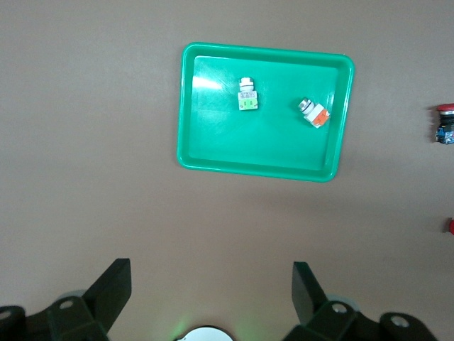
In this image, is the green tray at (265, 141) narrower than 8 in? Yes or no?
No.
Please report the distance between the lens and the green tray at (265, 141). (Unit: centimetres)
59.2 cm.
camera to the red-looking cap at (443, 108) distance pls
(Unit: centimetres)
53.8 cm.
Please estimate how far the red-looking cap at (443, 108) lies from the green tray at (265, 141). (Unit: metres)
0.354 m.
